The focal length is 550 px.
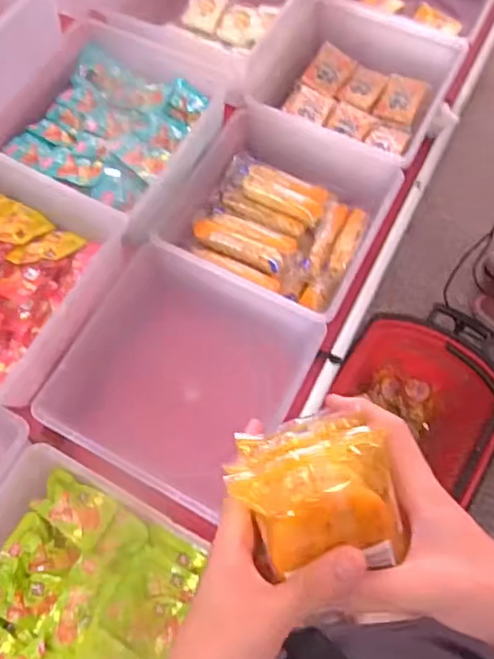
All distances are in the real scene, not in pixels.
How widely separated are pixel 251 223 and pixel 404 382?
752 mm

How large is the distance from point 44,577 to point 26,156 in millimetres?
582

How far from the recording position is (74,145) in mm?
834

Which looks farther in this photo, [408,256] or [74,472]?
[408,256]

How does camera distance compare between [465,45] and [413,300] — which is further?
[413,300]

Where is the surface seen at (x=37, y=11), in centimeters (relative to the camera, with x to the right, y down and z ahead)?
(-31.0, -47.0, 77.4)

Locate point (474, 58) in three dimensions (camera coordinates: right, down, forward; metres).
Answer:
(0.451, -0.539, 1.072)

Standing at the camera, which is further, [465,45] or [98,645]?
[465,45]

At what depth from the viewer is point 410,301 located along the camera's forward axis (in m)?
1.81

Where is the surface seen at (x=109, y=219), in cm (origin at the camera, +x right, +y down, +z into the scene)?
(-18.3, -14.8, 72.2)

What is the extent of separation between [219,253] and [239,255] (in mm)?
32

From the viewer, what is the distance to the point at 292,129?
90.8cm

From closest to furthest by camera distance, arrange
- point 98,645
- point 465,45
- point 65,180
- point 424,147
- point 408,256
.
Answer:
point 98,645
point 65,180
point 465,45
point 424,147
point 408,256

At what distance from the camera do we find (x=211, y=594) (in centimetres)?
33.4

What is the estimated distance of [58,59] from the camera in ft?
2.77

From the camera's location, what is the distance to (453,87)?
3.377 ft

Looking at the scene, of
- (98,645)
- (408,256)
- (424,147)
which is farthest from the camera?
(408,256)

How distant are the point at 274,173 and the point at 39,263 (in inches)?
16.23

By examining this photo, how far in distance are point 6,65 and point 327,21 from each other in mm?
590

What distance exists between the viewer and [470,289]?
1664 mm

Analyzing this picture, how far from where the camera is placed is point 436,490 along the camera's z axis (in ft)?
1.14

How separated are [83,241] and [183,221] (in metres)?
0.15

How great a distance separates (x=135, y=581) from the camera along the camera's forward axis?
0.70 metres
